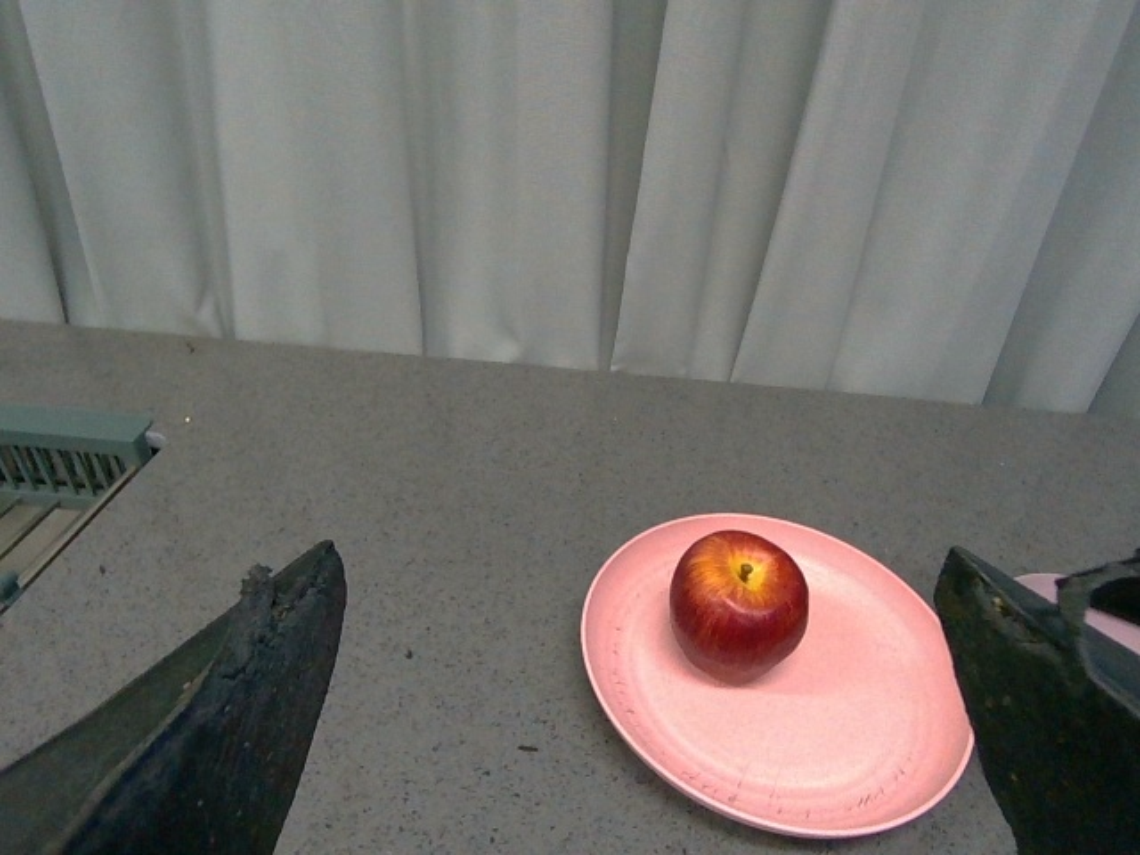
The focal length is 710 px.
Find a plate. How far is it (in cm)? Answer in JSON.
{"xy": [848, 740], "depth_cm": 39.4}
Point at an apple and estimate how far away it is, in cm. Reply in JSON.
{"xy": [738, 588], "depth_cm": 39.4}
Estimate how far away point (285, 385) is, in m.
0.699
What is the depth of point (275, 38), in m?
0.610
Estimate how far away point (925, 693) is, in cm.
41.6
